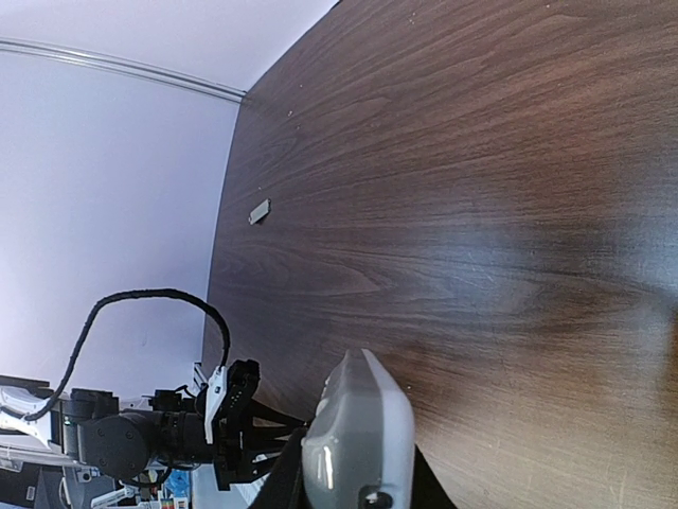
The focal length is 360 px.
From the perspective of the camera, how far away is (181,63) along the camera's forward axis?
75.3cm

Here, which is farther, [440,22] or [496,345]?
[440,22]

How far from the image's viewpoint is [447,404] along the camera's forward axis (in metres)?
0.233

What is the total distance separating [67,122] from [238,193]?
0.507 meters

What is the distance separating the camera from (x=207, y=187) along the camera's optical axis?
875mm

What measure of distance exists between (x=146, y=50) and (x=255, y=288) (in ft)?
2.171

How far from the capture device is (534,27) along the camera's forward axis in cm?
20.4

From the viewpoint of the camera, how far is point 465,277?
241 millimetres

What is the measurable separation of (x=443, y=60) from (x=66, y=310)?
897mm

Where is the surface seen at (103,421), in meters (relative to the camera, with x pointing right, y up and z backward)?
(-0.204, -0.143, -0.233)

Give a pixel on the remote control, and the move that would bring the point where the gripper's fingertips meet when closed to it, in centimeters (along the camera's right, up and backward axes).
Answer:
(358, 435), offset (0.1, 2.2, 3.4)

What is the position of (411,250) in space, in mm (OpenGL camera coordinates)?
(55, 1, -289)

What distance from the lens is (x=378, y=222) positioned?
0.328 meters

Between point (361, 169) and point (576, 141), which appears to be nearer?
point (576, 141)

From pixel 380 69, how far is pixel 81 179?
0.750 metres

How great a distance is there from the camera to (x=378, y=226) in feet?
1.075

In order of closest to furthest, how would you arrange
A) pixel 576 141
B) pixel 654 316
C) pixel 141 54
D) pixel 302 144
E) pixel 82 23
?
pixel 654 316 < pixel 576 141 < pixel 302 144 < pixel 82 23 < pixel 141 54

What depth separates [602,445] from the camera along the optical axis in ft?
0.458
